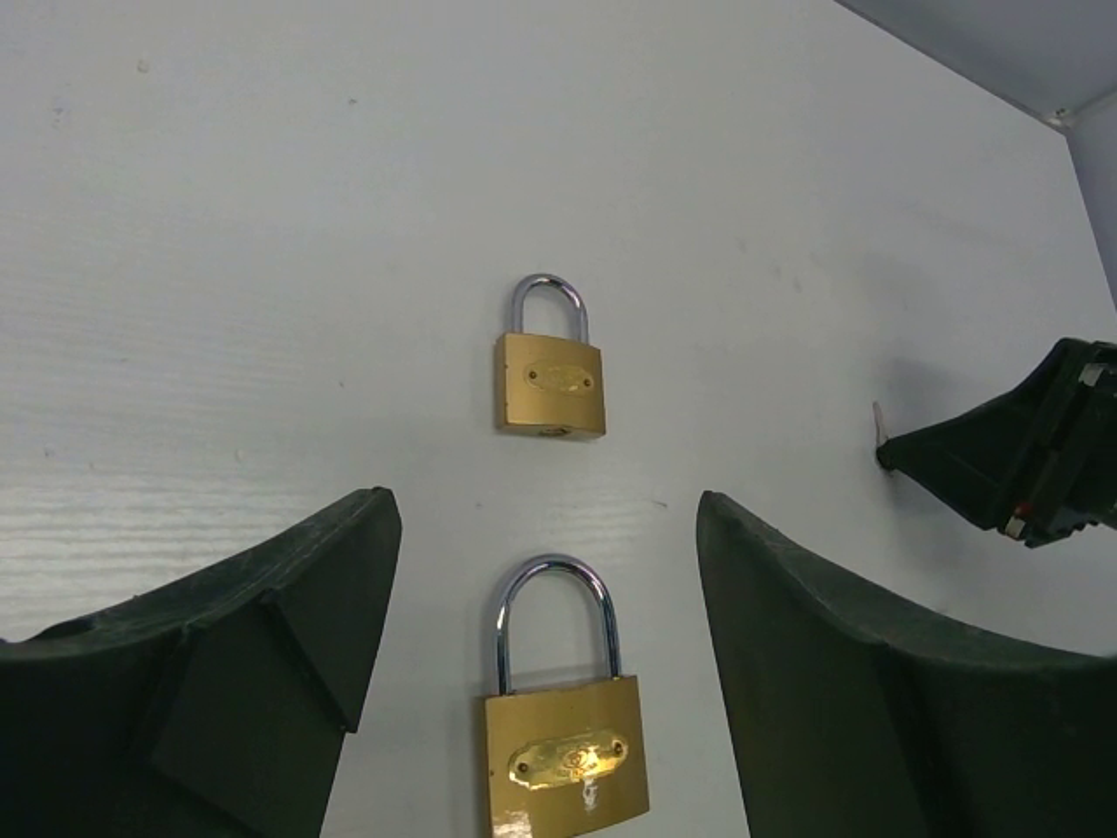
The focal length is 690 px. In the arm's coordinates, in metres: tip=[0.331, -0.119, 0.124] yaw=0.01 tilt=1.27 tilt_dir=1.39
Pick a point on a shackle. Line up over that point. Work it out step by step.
Shackle: at (552, 563)
Going straight down, the gripper lands at: (388, 559)
Error right in the picture ≈ 0.064 m
Error up in the picture ≈ 0.003 m
Picture right, in the arm's axes = (cos(yaw), sin(yaw)) = (cos(0.01), sin(0.01)) = (1.000, 0.010)
Picture up, in the arm's axes = (-sin(yaw), cos(yaw)) = (-0.010, 1.000)
Move = error right * picture right + error up * picture up = 0.064 * (1.000, 0.010) + 0.003 * (-0.010, 1.000) = (0.064, 0.004) m
New position = tip + move = (0.331, -0.119) + (0.064, 0.004) = (0.395, -0.115) m
Length of the move = sqrt(0.064^2 + 0.004^2) = 0.064 m
Already lined up (within 0.02 m)? 0.064 >= 0.02, so no
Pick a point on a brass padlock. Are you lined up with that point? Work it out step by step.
Brass padlock: at (568, 772)
Going straight down, the gripper lands at: (388, 559)
Error right in the picture ≈ 0.068 m
Error up in the picture ≈ -0.073 m
Picture right, in the arm's axes = (cos(yaw), sin(yaw)) = (cos(0.01), sin(0.01)) = (1.000, 0.010)
Picture up, in the arm's axes = (-sin(yaw), cos(yaw)) = (-0.010, 1.000)
Move = error right * picture right + error up * picture up = 0.068 * (1.000, 0.010) + (-0.073) * (-0.010, 1.000) = (0.069, -0.072) m
New position = tip + move = (0.331, -0.119) + (0.069, -0.072) = (0.400, -0.191) m
Length of the move = sqrt(0.069^2 + (-0.072)^2) = 0.100 m
Lined up (within 0.02 m)? 0.100 >= 0.02, so no
